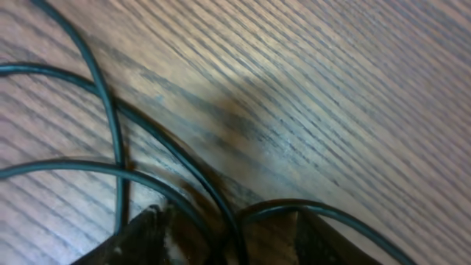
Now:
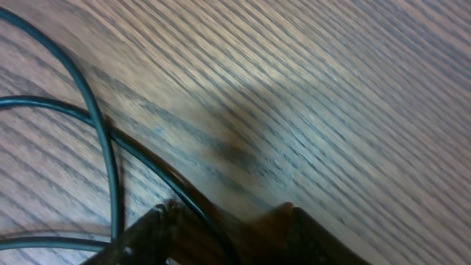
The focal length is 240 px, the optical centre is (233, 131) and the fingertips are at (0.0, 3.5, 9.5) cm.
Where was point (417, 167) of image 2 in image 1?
[408, 131]
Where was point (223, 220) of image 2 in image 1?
[222, 183]
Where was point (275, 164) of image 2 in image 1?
[272, 130]
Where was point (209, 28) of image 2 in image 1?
out of view
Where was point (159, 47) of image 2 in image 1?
[156, 16]
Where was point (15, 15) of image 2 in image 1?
out of view
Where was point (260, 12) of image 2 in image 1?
out of view
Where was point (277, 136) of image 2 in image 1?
[275, 103]
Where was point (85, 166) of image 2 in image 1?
[87, 134]
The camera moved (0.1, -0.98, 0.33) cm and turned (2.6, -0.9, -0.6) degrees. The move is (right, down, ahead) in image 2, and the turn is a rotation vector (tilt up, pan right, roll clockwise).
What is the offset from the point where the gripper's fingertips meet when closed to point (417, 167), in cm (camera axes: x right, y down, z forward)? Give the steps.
Match in image 1: (408, 131)
Lens distortion: small
Corrected for the turn = (408, 131) rotated by (-2.6, 0.9, 0.6) degrees = (414, 144)
Shift in y = 144 - 167 = -23 px
Pixels from centre = 144 - 131 = 13 px
Depth = (focal length * move down - pixels from centre * move ahead) / shift = (240 * (-0.98) - 13 * 0.33) / (-23) = (-235.2 - 4.29) / (-23) = -239.49 / (-23) = 10.4 cm
Right of the camera = (x - centre x) * depth / focal length = (417 - 233) * 10.4 / 240 = 8.0 cm
Down from the camera = (y - centre y) * depth / focal length = (167 - 131) * 10.4 / 240 = 1.6 cm
From the fingertips = (right, down, depth) - fingertips = (8.0, 1.6, 10.4) - (0.0, 3.5, 9.5) = (8.0, -1.9, 0.9) cm
Would closing now pinch that exact spot? no
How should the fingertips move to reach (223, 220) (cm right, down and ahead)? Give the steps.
Match in image 1: (222, 183)
Lens distortion: small
Corrected for the turn = (222, 183) rotated by (-2.6, 0.9, 0.6) degrees = (225, 194)
Shift in y = 194 - 220 = -26 px
Pixels from centre = 194 - 131 = 63 px
Depth = (focal length * move down - pixels from centre * move ahead) / shift = (240 * (-0.98) - 63 * 0.33) / (-26) = (-235.2 - 20.79) / (-26) = -255.99 / (-26) = 9.8 cm
Right of the camera = (x - centre x) * depth / focal length = (223 - 233) * 9.8 / 240 = -0.4 cm
Down from the camera = (y - centre y) * depth / focal length = (220 - 131) * 9.8 / 240 = 3.6 cm
From the fingertips = (right, down, depth) - fingertips = (-0.4, 3.6, 9.8) - (0.0, 3.5, 9.5) = (-0.4, 0.1, 0.3) cm
Would closing now pinch that exact spot? yes
